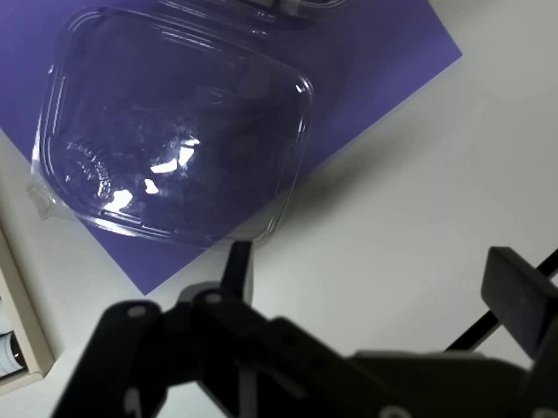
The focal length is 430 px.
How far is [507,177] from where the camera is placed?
0.379m

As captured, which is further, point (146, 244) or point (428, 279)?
point (428, 279)

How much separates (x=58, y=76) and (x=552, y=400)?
0.329 m

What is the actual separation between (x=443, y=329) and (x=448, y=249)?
0.069m

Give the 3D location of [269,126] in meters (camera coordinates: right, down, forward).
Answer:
(-0.007, -0.063, 0.334)

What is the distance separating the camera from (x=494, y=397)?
8.4 centimetres

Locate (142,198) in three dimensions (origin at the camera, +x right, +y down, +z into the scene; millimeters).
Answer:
(-98, -8, 315)

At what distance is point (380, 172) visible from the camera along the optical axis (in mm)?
353

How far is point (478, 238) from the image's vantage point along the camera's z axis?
1.223 ft

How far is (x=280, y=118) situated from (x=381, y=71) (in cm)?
9.5

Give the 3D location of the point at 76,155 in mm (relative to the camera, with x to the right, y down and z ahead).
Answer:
(-141, -38, 306)

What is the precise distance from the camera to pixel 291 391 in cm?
8.2

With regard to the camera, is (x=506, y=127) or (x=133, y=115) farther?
(x=506, y=127)

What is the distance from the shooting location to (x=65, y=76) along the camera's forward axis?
30.4 cm

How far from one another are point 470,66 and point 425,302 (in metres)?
0.208

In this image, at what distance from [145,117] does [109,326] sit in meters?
0.239

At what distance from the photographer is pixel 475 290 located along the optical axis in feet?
1.219

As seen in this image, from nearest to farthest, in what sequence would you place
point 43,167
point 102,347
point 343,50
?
point 102,347 < point 43,167 < point 343,50

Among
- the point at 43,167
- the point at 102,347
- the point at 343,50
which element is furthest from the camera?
the point at 343,50

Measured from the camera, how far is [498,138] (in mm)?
377

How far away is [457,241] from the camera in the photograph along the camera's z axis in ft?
1.208

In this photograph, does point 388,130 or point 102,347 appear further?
point 388,130
